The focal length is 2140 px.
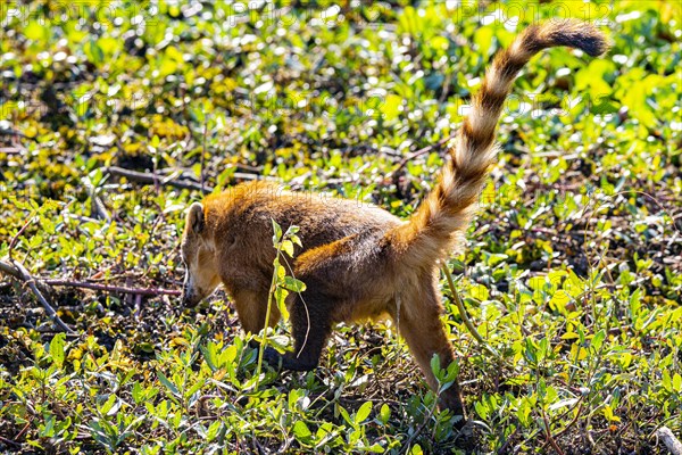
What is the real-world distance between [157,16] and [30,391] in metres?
9.47

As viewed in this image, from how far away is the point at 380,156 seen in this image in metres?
14.4

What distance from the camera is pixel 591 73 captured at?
15531 millimetres

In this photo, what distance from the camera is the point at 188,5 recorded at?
61.3 feet

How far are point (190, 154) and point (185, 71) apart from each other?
10.4ft

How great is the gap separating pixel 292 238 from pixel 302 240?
167 centimetres

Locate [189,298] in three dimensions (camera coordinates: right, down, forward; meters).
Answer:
(-0.79, 0.37, 11.13)

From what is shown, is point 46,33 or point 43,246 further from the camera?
point 46,33

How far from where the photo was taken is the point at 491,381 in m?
9.91

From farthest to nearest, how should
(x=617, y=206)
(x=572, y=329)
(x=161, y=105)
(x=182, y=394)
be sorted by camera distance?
1. (x=161, y=105)
2. (x=617, y=206)
3. (x=572, y=329)
4. (x=182, y=394)

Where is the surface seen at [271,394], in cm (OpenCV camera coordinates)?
(-29, 69, 881)

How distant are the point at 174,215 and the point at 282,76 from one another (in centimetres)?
405

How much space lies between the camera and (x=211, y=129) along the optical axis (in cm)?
1371

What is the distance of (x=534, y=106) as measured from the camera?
15.4 m

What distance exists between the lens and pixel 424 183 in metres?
12.9

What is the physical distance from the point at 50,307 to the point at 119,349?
105 centimetres

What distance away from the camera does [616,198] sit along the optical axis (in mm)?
13281

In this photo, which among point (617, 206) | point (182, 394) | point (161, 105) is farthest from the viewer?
point (161, 105)

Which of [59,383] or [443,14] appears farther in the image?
[443,14]

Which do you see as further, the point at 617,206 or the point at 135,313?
the point at 617,206

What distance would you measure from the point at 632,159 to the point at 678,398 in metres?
4.77

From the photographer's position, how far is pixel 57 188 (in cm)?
1396

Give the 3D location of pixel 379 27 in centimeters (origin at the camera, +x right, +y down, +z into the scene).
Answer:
(32, -166, 1772)
